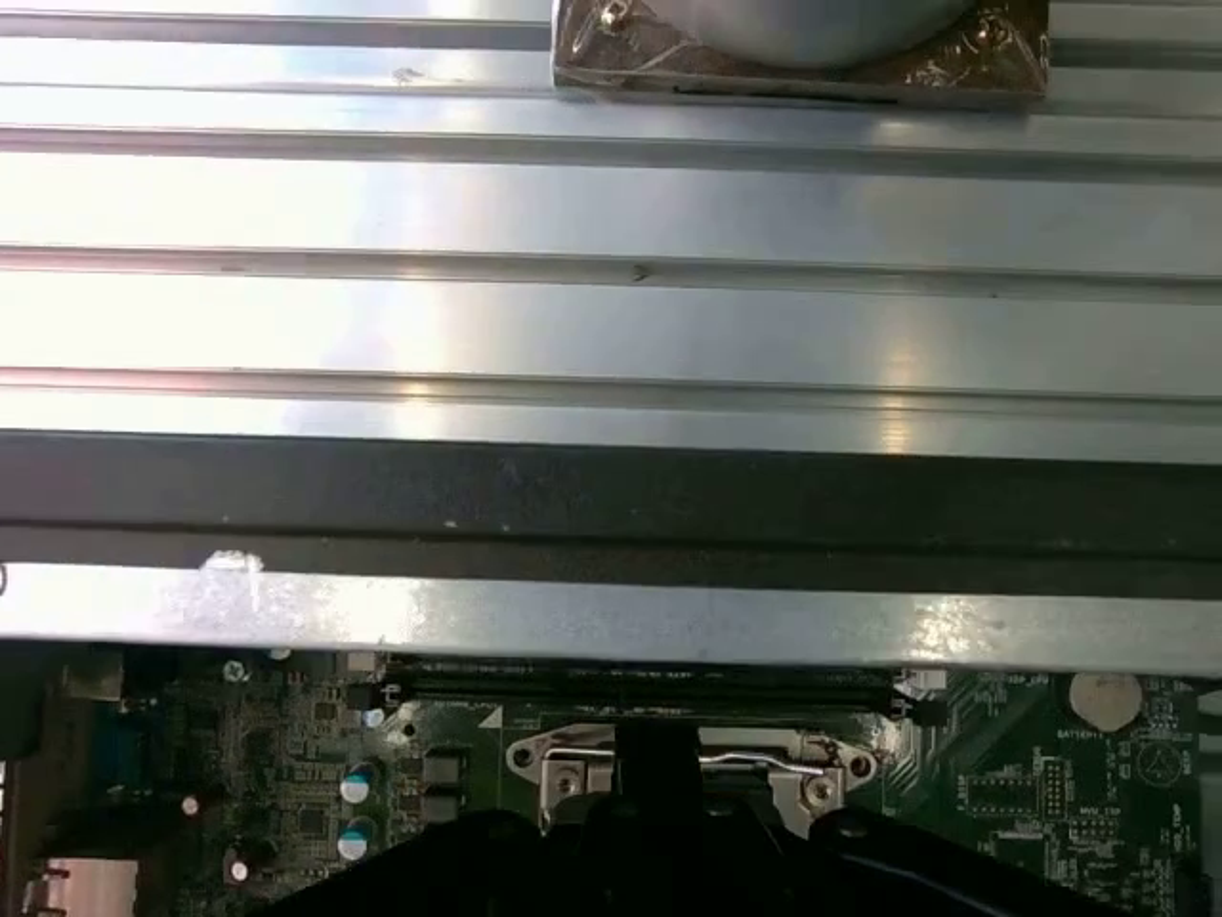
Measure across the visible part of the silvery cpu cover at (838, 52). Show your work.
Actual size ≈ 15.6 cm
Opposite edges: (554, 52), (1047, 52)
Apparent size = 1047 - 554 = 493 px
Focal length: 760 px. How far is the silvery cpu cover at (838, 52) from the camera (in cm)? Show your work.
Depth = focal length · actual size / apparent size = 760 · 15.6 / 493 = 24.0 cm
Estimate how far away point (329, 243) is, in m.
0.246
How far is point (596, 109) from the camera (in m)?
0.248
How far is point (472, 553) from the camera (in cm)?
6.6
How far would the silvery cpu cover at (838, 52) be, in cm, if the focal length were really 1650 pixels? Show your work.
Depth = focal length · actual size / apparent size = 1650 · 15.6 / 493 = 52.2 cm
